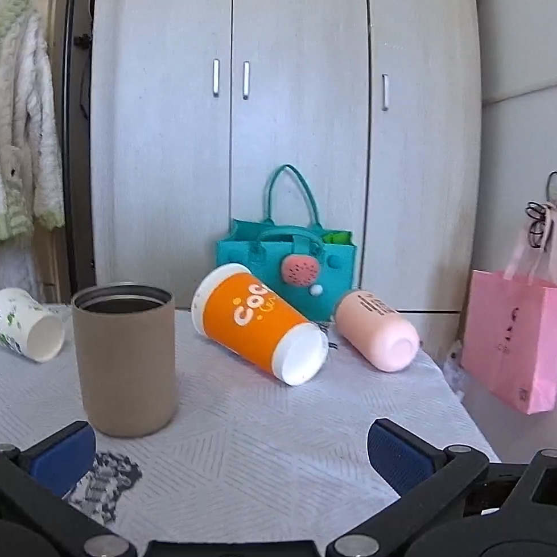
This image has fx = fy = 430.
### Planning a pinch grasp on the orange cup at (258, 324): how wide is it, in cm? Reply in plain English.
The physical width of the orange cup at (258, 324) comes out to 7.2 centimetres.

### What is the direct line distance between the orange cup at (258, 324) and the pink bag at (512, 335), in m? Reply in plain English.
The orange cup at (258, 324) and the pink bag at (512, 335) sit about 0.715 metres from each other.

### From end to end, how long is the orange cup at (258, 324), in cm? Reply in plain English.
Tip to tip, the orange cup at (258, 324) measures about 15.7 centimetres.

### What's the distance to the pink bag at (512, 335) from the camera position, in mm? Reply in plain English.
The pink bag at (512, 335) sits 787 millimetres from the camera.

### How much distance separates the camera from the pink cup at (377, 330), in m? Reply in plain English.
Along the camera's viewing axis, the pink cup at (377, 330) is 0.417 metres out.

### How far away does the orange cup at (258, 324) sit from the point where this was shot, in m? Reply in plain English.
The camera is separated from the orange cup at (258, 324) by 0.403 metres.

